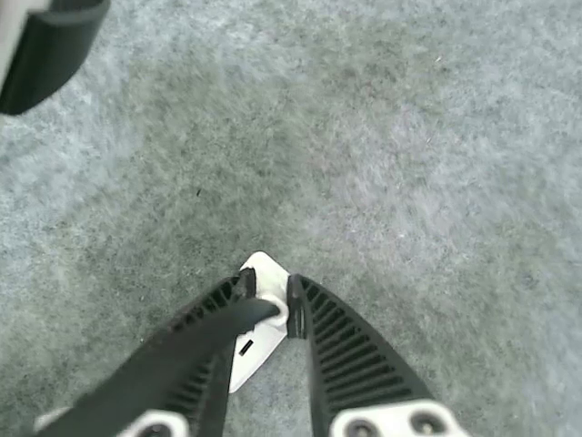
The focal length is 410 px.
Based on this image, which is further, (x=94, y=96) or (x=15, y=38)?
(x=94, y=96)

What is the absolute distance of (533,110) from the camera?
0.19m

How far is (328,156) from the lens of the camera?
18.6cm

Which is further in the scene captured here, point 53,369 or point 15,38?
point 53,369

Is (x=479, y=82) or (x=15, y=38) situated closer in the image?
(x=15, y=38)

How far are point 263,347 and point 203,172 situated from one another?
78 mm

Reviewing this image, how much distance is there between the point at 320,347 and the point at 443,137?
130 millimetres

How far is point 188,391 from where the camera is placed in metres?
0.08

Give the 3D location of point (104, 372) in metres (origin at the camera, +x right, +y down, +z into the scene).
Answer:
(-0.075, 0.065, 0.170)

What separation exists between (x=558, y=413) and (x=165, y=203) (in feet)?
0.65

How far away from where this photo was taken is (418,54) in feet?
0.62

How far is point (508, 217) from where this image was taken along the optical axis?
19.0cm

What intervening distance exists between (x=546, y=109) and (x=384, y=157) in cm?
8.2

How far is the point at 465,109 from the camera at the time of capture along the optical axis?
0.19m

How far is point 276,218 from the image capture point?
0.597 feet

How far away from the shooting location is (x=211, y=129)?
182 mm

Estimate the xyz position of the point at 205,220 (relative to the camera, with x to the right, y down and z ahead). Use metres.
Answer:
(-0.035, 0.003, 0.179)

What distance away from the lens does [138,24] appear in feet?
0.59

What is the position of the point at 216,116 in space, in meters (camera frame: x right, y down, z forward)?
(-0.031, -0.043, 0.182)

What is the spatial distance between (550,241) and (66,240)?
214 mm

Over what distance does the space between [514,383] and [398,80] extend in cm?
14.5
